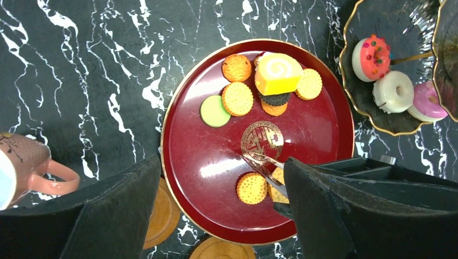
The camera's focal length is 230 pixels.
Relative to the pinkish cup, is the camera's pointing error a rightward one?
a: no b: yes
b: yes
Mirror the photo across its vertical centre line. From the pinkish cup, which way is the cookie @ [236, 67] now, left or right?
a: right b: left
b: left
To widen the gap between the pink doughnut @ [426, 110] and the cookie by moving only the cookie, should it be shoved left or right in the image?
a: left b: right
a: left
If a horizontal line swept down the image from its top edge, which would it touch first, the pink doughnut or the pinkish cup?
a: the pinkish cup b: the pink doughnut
b: the pink doughnut
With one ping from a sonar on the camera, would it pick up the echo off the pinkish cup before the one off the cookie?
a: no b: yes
b: yes
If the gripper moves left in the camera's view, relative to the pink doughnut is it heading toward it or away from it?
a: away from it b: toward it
a: away from it
